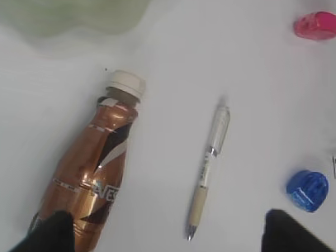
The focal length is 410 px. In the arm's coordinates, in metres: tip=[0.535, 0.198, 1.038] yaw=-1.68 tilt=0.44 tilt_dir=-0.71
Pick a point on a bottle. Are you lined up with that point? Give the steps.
Bottle: pixel (90, 176)
Spot straight below the gripper: (96, 170)
Offset right in the picture ≈ -0.004 m
Offset up in the picture ≈ -0.006 m
Picture right, in the arm's axes = (cos(yaw), sin(yaw)) = (cos(-1.68), sin(-1.68)) = (-0.109, -0.994)
Picture up, in the arm's axes = (-sin(yaw), cos(yaw)) = (0.994, -0.109)
Move = offset right × picture right + offset up × picture up = -0.004 × (-0.109, -0.994) + (-0.006) × (0.994, -0.109) = (-0.006, 0.005) m
Target = tip + move = (0.535, 0.198) + (-0.006, 0.005) = (0.529, 0.203) m
Length of the move = √((-0.006)² + 0.005²) = 0.008 m
Lined up (within 0.02 m)? 0.008 < 0.02, so yes
